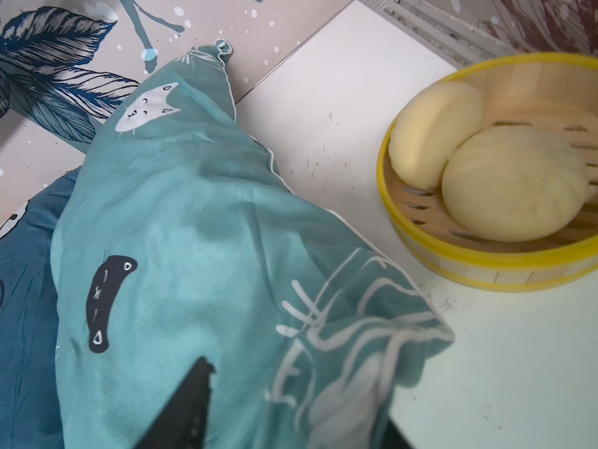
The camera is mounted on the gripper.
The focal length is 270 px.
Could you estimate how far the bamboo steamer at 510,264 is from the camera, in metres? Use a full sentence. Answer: The camera is separated from the bamboo steamer at 510,264 by 0.179 metres.
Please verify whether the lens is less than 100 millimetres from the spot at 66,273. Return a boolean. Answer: False
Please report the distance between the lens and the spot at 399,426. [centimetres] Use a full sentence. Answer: From the lens, the spot at 399,426 is about 22.0 centimetres away.
